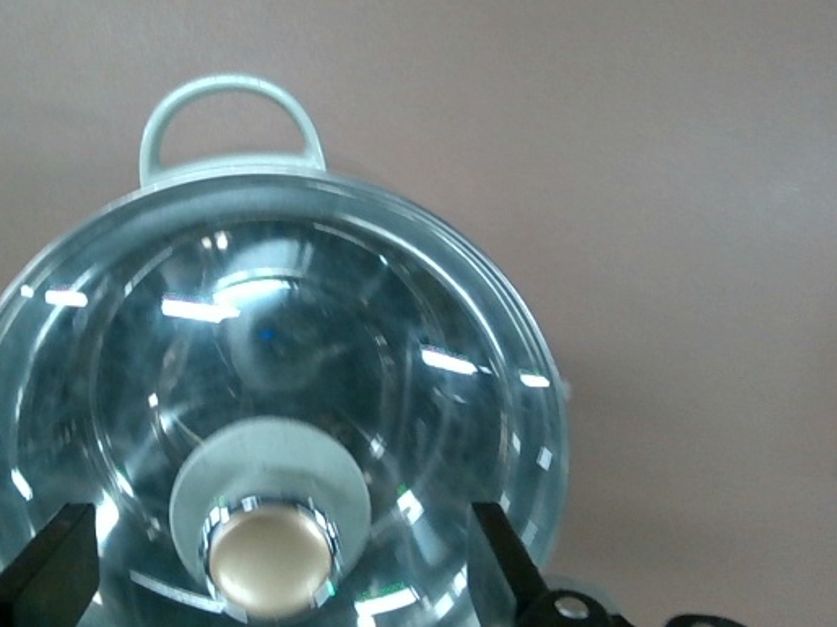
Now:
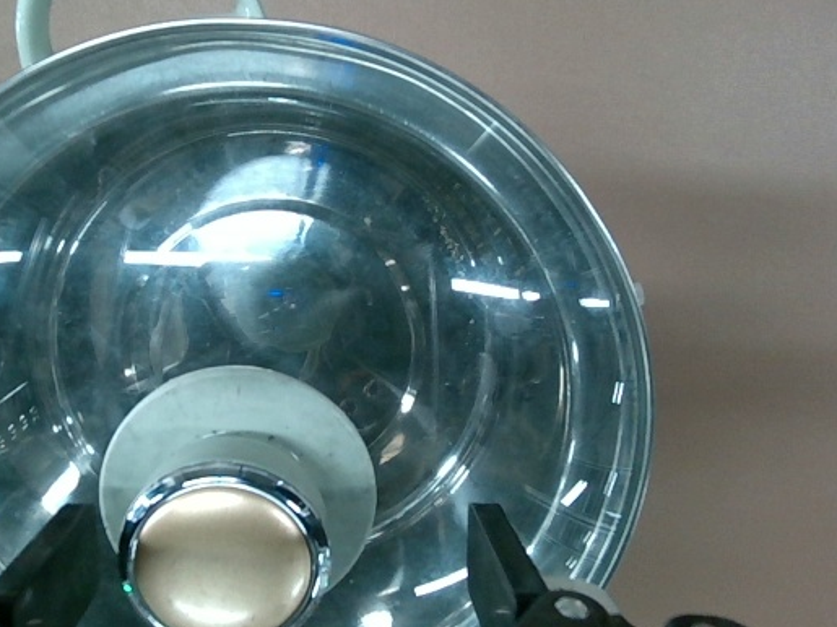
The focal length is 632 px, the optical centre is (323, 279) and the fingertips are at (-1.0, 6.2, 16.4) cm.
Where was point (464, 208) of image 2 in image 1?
[437, 300]
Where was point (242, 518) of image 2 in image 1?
[288, 530]
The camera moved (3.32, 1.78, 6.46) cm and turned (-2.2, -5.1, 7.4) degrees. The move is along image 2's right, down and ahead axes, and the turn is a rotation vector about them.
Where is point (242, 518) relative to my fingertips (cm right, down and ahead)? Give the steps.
Match in image 1: (288, 530)
Lens distortion: small
Corrected for the turn = (288, 530) rotated by (2.2, 5.1, -7.4) degrees = (375, 501)
Shift in x = 375 - 242 = 133 px
Pixels from centre = 375 - 323 = 52 px
Depth = (focal length * move right - pixels from centre * move ahead) / shift = (632 * 3.32 - 52 * 6.46) / 133 = (2098.24 - 335.92) / 133 = 1762.32 / 133 = 13.3 cm
Right of the camera = (x - centre x) * depth / focal length = (242 - 323) * 13.3 / 632 = -1.7 cm
Down from the camera = (y - centre y) * depth / focal length = (518 - 279) * 13.3 / 632 = 5.0 cm
Offset = (right, down, depth) - fingertips = (-1.7, 5.0, 13.3) - (-1.0, 6.2, 16.4) = (-0.7, -1.2, -3.1) cm
Between the fingers? maybe
